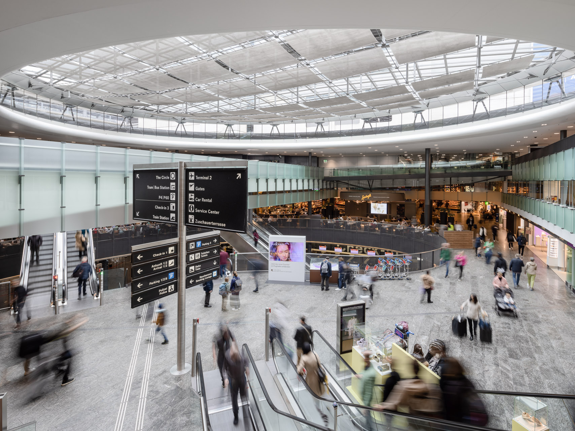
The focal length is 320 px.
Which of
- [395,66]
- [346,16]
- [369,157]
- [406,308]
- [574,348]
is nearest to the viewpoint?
[346,16]

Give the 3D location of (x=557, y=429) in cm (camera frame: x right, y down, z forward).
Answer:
(394, 312, 446)

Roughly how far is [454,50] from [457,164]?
24005mm

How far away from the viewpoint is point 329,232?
96.9ft

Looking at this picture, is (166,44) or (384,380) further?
(166,44)

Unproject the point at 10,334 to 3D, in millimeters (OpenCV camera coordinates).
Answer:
(-7615, 3287, 9021)

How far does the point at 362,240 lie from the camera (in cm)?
2732

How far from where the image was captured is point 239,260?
1533cm

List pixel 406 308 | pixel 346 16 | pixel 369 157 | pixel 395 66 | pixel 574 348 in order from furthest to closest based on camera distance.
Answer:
pixel 369 157 > pixel 395 66 > pixel 406 308 > pixel 574 348 > pixel 346 16

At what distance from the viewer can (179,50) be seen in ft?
39.2

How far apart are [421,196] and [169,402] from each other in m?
37.2

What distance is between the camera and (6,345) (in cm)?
846

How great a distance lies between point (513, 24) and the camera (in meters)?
5.45

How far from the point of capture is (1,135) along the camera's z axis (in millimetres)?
22524

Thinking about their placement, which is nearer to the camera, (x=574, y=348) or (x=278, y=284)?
(x=574, y=348)

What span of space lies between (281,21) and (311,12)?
0.66 meters

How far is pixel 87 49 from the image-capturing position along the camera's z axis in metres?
7.30

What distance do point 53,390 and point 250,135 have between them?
27.8 m

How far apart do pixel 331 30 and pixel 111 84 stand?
39.3 ft

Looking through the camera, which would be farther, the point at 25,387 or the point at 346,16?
the point at 25,387

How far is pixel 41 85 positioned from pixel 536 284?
2611 cm

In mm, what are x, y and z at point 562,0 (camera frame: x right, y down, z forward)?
(3947, -3080, 4393)

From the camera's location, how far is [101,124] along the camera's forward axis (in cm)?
2468
